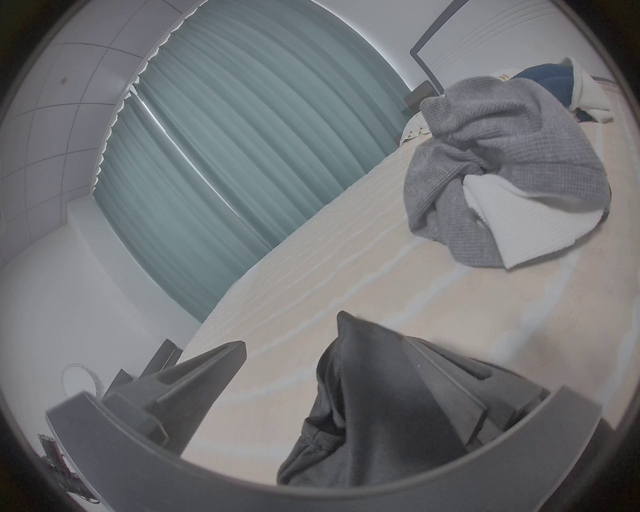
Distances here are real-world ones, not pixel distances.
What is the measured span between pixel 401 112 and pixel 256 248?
1693 millimetres

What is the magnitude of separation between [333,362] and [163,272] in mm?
2431

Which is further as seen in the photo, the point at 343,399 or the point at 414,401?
the point at 343,399

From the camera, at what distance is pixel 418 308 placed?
0.134m

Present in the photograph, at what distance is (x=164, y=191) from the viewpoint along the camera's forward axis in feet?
4.081

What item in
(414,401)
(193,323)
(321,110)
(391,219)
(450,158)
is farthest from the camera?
(193,323)

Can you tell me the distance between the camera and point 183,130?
101.2 centimetres

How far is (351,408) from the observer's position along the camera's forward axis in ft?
0.292

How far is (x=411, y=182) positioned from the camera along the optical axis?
0.195m

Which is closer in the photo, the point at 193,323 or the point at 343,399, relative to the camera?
the point at 343,399

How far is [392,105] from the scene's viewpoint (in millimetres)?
1020

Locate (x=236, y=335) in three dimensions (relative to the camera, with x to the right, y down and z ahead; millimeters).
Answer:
(-216, 205, 398)

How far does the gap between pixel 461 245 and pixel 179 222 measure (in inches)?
78.51

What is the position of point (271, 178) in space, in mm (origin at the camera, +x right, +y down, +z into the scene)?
(-371, -598, 1250)

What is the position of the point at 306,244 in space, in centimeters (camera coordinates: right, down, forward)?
(-4.5, -3.8, 59.3)

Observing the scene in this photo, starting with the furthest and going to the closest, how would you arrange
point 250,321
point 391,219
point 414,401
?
1. point 250,321
2. point 391,219
3. point 414,401

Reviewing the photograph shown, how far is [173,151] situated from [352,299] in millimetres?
1861

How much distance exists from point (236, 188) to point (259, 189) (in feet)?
0.655

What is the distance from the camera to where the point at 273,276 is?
1.910 feet

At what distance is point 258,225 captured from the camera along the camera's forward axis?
4.669 ft

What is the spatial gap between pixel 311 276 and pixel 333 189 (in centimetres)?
108.6

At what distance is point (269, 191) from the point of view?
1295mm

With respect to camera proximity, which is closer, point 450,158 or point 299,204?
point 450,158
